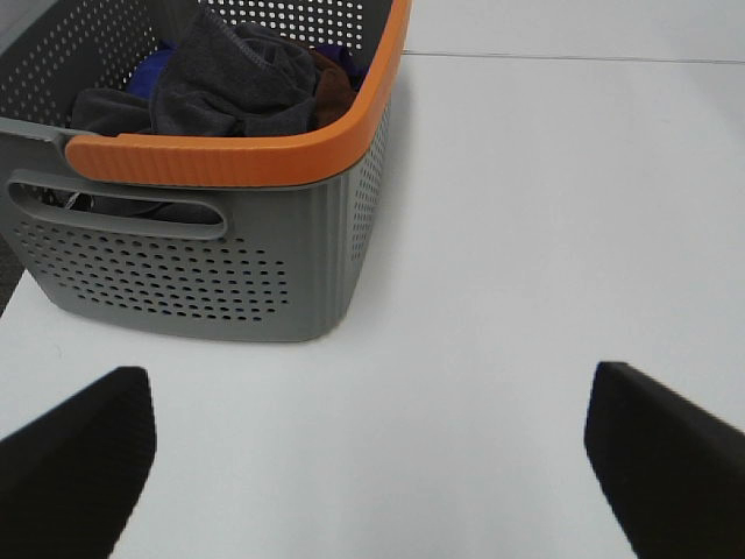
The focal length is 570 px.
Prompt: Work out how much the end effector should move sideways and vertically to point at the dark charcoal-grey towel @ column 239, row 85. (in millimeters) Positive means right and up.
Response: -95, +36

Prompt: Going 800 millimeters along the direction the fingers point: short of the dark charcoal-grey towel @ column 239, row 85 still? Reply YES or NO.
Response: NO.

